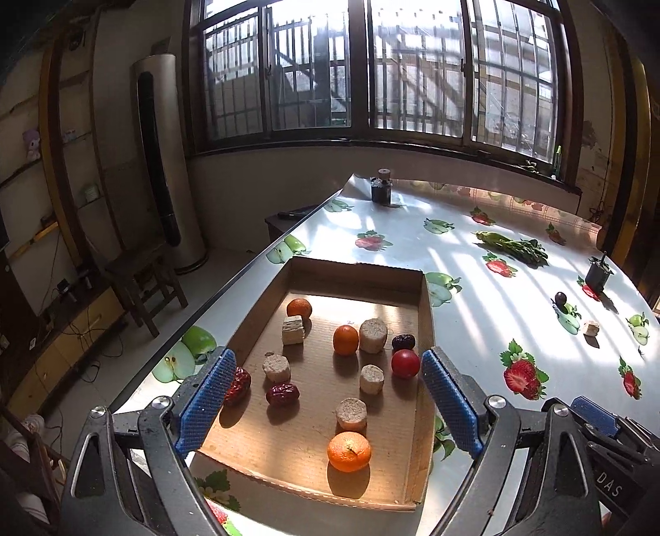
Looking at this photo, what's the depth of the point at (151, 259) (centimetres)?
116.8 cm
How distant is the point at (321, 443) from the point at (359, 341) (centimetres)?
11.7 cm
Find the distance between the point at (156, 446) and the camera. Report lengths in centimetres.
4.7 cm
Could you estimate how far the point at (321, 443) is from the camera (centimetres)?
18.8 cm
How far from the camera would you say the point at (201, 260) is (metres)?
1.839 m
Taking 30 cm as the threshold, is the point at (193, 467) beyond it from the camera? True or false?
False
